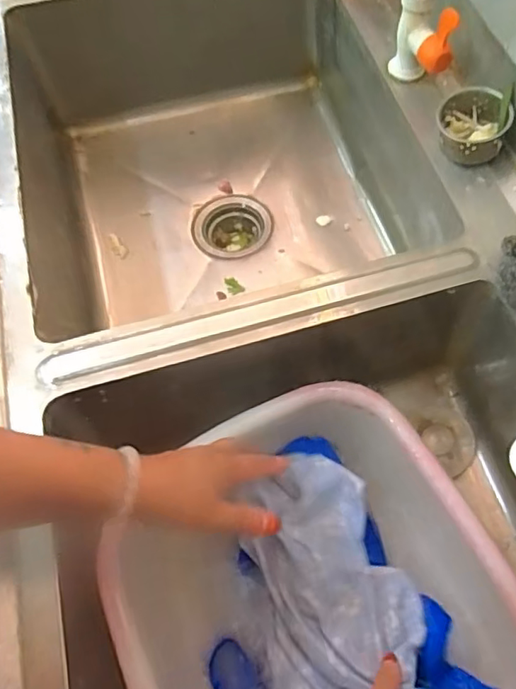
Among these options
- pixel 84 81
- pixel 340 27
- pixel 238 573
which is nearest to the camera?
pixel 238 573

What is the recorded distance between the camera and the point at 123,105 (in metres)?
0.88

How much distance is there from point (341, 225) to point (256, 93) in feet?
0.93

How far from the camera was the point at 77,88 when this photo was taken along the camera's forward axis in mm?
851

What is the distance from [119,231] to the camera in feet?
2.66

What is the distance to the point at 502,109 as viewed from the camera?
0.54m

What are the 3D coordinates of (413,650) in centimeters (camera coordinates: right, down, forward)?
(14.1, 27.7, 48.2)

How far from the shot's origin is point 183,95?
2.919 feet

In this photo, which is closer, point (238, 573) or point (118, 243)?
point (238, 573)

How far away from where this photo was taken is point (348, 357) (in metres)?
0.67

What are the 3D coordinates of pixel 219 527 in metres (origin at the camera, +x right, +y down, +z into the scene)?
(-0.026, 0.133, 0.407)

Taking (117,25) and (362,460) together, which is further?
(117,25)

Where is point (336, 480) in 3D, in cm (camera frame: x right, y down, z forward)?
(7.8, 13.2, 52.8)

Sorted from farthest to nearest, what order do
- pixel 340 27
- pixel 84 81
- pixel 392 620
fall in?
pixel 84 81
pixel 340 27
pixel 392 620

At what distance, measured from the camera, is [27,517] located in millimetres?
362

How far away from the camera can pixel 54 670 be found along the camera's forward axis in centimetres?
38.9

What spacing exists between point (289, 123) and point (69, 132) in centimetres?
33.3

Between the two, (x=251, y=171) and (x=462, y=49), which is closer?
(x=462, y=49)

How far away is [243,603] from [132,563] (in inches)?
4.50

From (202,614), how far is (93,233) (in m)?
0.53

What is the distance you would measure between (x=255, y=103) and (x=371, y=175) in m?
0.23

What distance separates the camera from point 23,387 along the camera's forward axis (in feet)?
1.60

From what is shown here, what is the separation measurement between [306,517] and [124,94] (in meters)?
0.69
